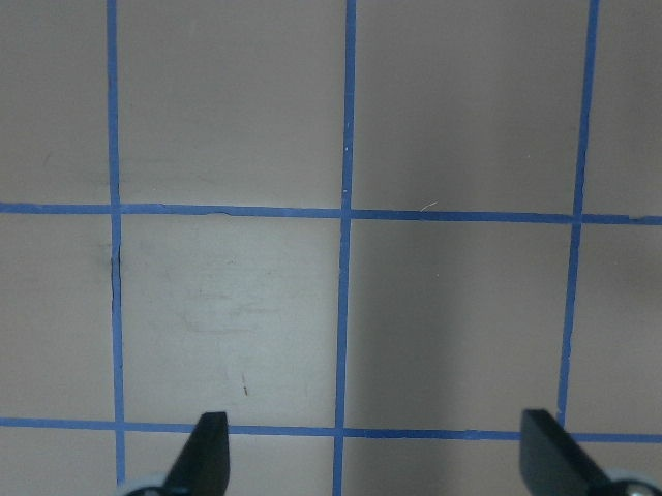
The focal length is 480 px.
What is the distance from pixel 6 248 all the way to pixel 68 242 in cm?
6.8

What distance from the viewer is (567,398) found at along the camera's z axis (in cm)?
51.9

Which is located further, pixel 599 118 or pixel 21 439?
pixel 21 439

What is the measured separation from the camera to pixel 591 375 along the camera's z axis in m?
0.517

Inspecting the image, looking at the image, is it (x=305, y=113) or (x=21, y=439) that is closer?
(x=305, y=113)

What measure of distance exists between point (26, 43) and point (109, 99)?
0.101 m

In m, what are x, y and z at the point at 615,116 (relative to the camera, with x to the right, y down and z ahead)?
(0.287, -0.134, 0.489)

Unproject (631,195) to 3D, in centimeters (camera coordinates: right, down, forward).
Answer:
(30.8, -5.4, 49.7)

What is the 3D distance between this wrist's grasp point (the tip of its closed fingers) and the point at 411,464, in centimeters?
41.7

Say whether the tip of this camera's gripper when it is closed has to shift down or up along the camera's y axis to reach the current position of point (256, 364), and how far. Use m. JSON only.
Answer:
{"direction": "down", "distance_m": 0.069}

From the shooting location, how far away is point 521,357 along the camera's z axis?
51.5cm

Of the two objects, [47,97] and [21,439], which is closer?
[47,97]

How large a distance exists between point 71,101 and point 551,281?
534mm

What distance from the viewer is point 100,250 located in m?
0.507

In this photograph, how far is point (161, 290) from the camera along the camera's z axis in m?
0.511

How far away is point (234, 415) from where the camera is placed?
20.64 inches

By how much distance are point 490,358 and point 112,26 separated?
0.524 metres

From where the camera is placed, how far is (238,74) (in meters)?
0.488

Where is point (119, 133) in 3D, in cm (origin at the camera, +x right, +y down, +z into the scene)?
(-22.3, -11.7, 49.4)

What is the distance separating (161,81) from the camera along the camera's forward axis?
19.24 inches

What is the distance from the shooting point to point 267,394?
1.712ft

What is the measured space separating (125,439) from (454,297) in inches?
15.48

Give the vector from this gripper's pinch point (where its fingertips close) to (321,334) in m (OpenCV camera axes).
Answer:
(-0.027, 0.035, 0.354)

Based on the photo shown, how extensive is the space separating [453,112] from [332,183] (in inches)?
5.65

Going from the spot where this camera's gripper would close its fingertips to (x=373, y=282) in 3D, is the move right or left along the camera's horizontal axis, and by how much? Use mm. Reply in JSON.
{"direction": "right", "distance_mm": 29}
